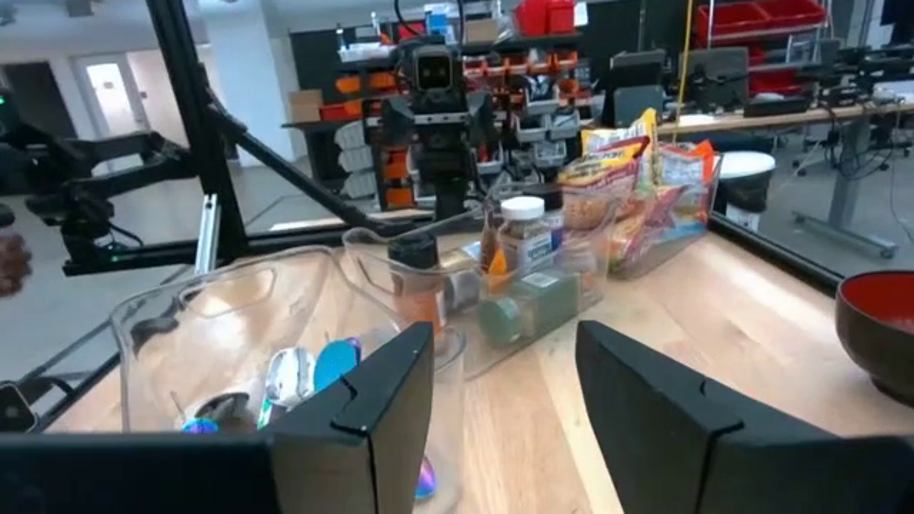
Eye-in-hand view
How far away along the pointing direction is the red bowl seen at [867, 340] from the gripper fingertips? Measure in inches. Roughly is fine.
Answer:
Still 7 inches.
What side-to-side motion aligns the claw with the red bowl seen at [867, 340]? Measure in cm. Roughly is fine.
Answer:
Approximately 26 centimetres right.
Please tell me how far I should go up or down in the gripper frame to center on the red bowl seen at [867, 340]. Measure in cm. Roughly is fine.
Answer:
The gripper should go 10 centimetres down.
